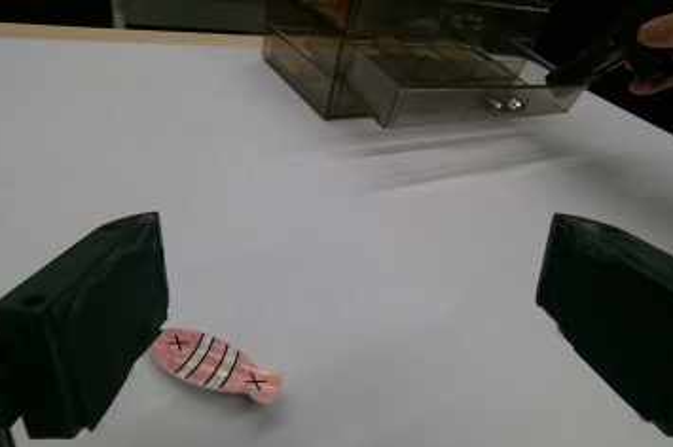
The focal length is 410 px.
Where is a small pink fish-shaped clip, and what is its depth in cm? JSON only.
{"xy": [190, 355], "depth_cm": 15.5}
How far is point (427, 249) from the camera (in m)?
0.243
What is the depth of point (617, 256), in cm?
7.5
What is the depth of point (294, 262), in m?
0.211
